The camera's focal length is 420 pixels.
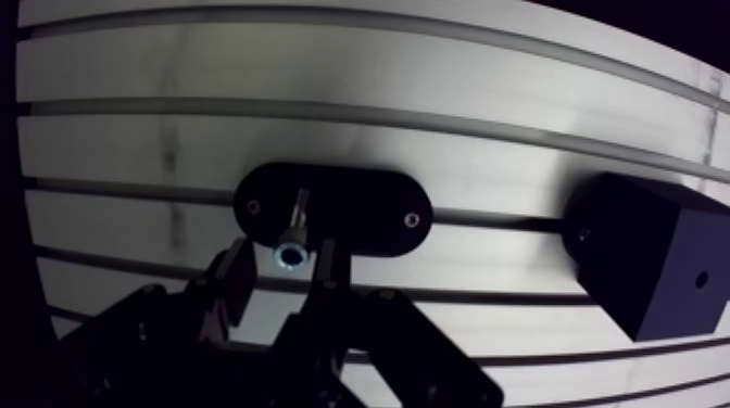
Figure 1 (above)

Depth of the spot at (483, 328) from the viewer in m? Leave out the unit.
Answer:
0.251
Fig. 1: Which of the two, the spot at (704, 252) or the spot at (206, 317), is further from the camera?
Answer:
spot at (704, 252)
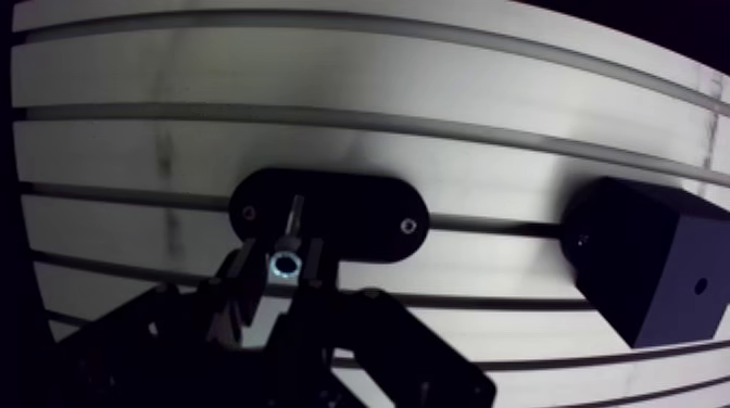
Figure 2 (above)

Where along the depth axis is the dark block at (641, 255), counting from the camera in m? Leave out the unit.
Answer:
0.176
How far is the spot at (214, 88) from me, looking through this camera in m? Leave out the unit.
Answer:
0.199
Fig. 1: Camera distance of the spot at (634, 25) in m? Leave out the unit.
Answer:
0.190
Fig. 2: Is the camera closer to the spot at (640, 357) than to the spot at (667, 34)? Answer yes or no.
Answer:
no
